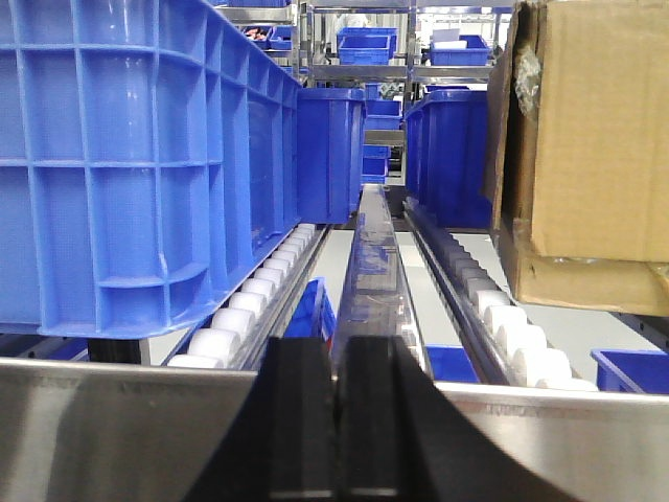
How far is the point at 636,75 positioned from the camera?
309mm

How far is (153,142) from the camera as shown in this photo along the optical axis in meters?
0.242

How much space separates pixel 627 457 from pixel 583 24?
24.0 centimetres

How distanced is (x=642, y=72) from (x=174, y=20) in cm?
26.5

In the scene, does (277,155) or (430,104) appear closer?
(277,155)

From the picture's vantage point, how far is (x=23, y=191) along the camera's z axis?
236 mm

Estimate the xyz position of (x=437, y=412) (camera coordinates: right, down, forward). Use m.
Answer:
(0.016, 0.028, 0.083)

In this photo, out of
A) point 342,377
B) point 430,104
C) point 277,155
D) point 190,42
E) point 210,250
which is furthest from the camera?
point 430,104

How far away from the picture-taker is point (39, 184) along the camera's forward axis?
0.765 ft

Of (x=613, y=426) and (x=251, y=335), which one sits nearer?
(x=613, y=426)

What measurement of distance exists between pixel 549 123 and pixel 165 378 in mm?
262

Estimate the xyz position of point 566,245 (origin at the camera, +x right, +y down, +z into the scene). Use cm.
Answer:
(14.6, 0.6, 32.9)

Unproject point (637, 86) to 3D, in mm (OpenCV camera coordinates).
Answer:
(179, -89, 310)

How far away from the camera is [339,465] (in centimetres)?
7.5

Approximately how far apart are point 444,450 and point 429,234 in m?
0.511

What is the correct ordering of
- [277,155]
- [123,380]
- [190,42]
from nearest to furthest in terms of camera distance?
[123,380], [190,42], [277,155]

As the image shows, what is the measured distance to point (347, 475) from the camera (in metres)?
0.072

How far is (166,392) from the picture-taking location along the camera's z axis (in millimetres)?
196

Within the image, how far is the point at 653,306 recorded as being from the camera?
0.333 m

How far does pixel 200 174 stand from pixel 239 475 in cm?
22.6

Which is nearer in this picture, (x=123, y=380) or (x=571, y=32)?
(x=123, y=380)

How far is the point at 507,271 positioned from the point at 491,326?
6.8 cm

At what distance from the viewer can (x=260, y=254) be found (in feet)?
1.418
